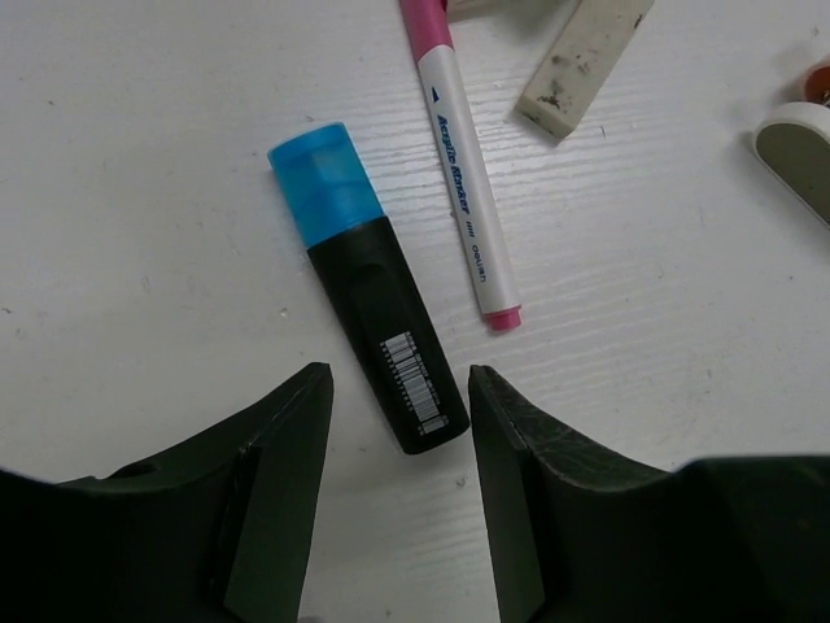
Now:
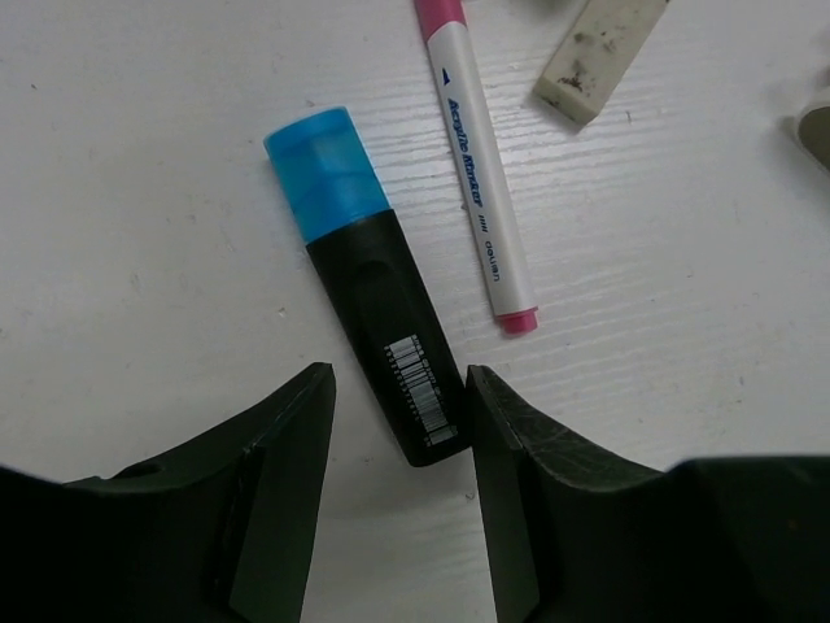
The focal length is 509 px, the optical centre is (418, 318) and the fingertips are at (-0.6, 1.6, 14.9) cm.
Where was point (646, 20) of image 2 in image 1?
[616, 43]
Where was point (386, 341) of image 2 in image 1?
[382, 338]
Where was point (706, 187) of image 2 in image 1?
[674, 195]
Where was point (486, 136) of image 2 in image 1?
[473, 149]
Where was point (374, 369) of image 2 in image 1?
[370, 364]
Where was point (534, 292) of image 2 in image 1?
[518, 292]
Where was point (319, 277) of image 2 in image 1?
[319, 279]
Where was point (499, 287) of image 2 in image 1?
[486, 287]
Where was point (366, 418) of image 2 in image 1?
[362, 410]
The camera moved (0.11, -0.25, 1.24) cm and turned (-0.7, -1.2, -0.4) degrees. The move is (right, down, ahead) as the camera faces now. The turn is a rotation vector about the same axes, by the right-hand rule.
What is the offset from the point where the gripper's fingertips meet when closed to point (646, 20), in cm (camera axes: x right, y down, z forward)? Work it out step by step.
Same point in image 1: (616, 43)
Lens distortion: small
Without the rotation = (616, 43) rotated by (0.7, 1.2, 0.4) degrees = (632, 34)
Parallax in x = 632 - 646 = -14 px
Pixels from centre = 632 - 418 = 214 px
Depth = (focal length * move right - pixels from centre * move ahead) / parallax = (509 * 0.11 - 214 * 1.24) / (-14) = (55.99 - 265.36) / (-14) = -209.37 / (-14) = 15.0 cm
Right of the camera: about 6.8 cm
Down from the camera: about -9.0 cm
Offset = (right, down, depth) - fingertips = (6.8, -9.0, 15.0) - (-0.6, 1.6, 14.9) = (7.4, -10.6, 0.1) cm
If I closed now, would that point be between the fingertips? no
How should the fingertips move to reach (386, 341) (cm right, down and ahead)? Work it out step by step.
Same point in image 1: (382, 338)
Lens distortion: small
Without the rotation = (382, 338) rotated by (0.7, 1.2, 0.4) degrees = (393, 332)
Parallax in y = 332 - 341 = -9 px, too small to triangulate
Estimated depth: about 14.5 cm
Right of the camera = (x - centre x) * depth / focal length = (386 - 418) * 14.5 / 509 = -0.9 cm
Down from the camera = (y - centre y) * depth / focal length = (341 - 318) * 14.5 / 509 = 0.7 cm
Offset = (right, down, depth) - fingertips = (-0.9, 0.7, 14.5) - (-0.6, 1.6, 14.9) = (-0.3, -0.9, -0.4) cm
If I closed now, would that point be between the fingertips? yes
